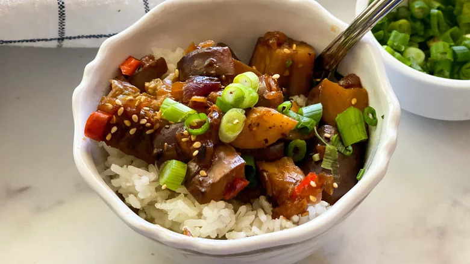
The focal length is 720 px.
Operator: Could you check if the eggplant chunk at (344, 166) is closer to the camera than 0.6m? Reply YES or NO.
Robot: YES
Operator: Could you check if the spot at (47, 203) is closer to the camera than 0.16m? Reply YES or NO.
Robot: NO
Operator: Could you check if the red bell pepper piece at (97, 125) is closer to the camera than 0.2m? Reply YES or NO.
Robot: NO
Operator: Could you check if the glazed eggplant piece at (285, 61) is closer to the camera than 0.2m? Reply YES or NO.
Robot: NO
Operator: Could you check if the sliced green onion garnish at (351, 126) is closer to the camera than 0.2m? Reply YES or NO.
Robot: NO
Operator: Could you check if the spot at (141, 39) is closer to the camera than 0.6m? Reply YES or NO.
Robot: YES
